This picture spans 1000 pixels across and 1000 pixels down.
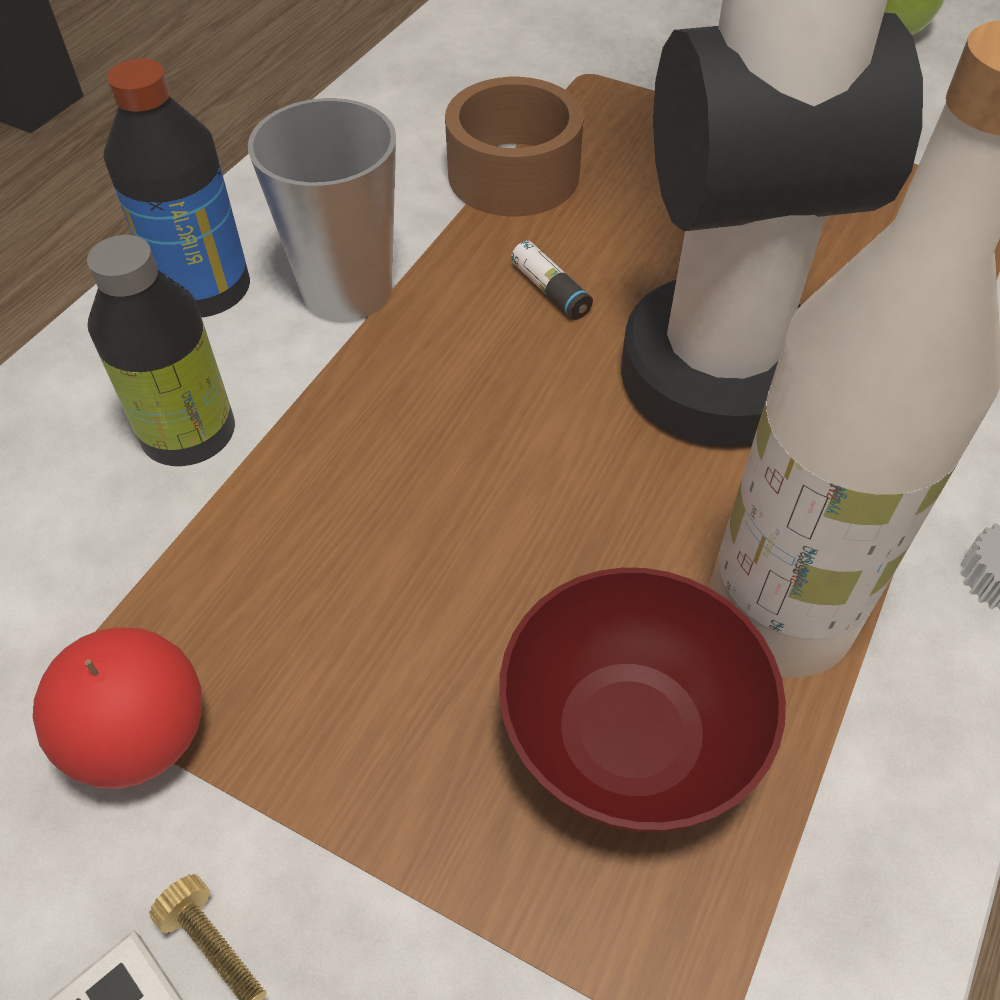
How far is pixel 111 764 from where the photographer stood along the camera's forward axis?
420 millimetres

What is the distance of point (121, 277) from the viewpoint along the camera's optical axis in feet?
1.57

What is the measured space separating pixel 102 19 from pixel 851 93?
2.77 metres

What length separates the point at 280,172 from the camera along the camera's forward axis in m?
0.60

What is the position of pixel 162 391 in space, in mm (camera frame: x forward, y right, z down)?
(525, -176, -57)

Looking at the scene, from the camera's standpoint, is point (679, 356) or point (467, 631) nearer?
point (467, 631)

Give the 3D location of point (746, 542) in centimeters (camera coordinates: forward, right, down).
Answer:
(44.0, 10.8, 1.9)

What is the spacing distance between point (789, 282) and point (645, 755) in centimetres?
24.7

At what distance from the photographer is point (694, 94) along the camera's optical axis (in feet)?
1.44

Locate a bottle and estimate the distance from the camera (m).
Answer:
(875, 395), 0.339 m

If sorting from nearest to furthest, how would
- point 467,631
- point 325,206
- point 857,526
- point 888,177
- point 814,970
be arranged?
point 857,526, point 814,970, point 888,177, point 467,631, point 325,206

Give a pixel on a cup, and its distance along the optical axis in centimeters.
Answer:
[336,214], 56.3 centimeters

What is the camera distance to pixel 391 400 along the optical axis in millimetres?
601

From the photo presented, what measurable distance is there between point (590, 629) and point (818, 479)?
150 mm

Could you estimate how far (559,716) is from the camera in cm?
47.4

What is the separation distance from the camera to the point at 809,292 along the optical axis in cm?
65.5

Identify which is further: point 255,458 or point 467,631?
point 255,458

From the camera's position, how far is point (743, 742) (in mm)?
449

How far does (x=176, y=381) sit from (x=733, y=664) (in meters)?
0.32
